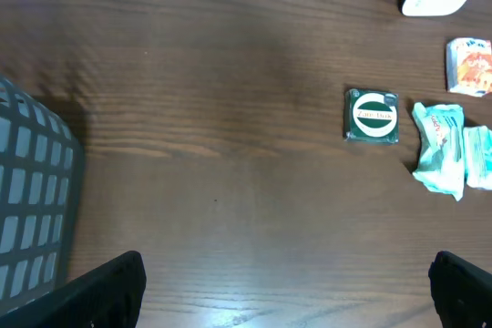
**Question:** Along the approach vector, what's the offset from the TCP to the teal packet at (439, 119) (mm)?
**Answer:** 286 mm

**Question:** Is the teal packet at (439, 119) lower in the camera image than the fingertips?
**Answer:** no

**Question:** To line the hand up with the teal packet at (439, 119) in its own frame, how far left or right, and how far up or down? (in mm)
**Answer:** 194 mm right / 39 mm down

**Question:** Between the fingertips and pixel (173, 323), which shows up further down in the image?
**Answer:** pixel (173, 323)

